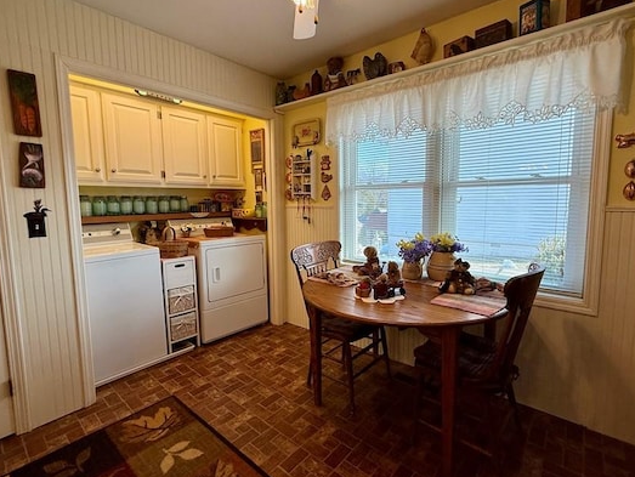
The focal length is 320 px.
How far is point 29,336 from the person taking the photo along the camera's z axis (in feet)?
6.51

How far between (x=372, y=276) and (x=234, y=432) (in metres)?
1.25

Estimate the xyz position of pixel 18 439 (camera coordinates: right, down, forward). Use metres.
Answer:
(-1.69, 1.14, 1.94)

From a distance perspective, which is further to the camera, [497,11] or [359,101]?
[359,101]

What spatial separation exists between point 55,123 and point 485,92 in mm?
2624

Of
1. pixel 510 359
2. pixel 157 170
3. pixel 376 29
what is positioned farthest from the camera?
pixel 157 170

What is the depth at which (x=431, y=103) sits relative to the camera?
2158 mm

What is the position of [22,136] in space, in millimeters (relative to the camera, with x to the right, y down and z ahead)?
(-1656, -579, 1870)

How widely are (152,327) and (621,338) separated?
3.14m

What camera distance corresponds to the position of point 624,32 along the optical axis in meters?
1.49

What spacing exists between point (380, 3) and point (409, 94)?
60 centimetres

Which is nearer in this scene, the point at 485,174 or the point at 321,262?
the point at 485,174

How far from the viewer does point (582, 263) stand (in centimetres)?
178

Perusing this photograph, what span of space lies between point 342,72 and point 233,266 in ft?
6.72

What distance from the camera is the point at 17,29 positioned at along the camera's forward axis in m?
1.82

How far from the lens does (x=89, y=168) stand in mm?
2646

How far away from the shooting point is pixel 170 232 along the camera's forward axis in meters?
3.12

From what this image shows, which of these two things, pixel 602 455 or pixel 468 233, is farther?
pixel 468 233

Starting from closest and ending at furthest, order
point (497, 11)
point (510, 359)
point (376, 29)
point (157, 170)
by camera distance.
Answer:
1. point (510, 359)
2. point (497, 11)
3. point (376, 29)
4. point (157, 170)

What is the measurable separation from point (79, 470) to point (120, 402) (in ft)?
1.86

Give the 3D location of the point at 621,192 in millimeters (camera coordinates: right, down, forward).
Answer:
(1609, -246, 1590)

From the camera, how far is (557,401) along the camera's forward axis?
1.88 meters

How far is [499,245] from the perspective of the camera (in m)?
2.09
